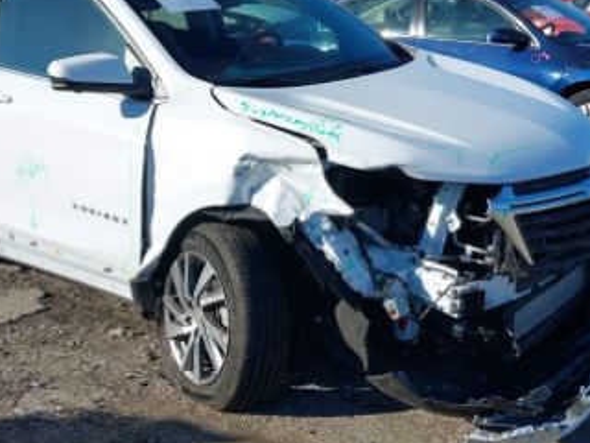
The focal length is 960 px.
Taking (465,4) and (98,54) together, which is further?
(465,4)

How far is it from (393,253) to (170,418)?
1.16 m

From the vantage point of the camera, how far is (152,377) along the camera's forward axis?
421cm

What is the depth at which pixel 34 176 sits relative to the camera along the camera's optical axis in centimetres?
435

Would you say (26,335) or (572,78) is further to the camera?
(572,78)

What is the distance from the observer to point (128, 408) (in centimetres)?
393

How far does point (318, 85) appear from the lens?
4.09m

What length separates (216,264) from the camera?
3.66 metres

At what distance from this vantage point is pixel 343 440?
3714mm

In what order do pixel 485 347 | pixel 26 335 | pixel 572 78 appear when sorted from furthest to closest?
pixel 572 78
pixel 26 335
pixel 485 347

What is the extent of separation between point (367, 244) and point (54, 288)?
2367mm

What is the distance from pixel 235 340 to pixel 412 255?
75 centimetres

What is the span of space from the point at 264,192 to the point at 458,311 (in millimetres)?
820

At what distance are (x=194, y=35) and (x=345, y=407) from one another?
1732mm

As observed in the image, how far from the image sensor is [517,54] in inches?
323

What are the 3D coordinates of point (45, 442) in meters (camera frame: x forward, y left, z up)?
(3.66, 0.97, -0.85)

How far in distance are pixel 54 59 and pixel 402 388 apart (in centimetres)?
221

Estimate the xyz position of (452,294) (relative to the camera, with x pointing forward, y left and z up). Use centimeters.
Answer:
(338, -55, -25)

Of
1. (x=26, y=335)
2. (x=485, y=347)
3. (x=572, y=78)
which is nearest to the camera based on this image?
(x=485, y=347)

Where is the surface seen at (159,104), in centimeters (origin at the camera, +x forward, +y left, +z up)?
(392, 56, 48)

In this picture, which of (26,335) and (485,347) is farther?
(26,335)

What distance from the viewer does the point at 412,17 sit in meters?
8.77

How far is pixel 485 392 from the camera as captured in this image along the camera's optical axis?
361 centimetres
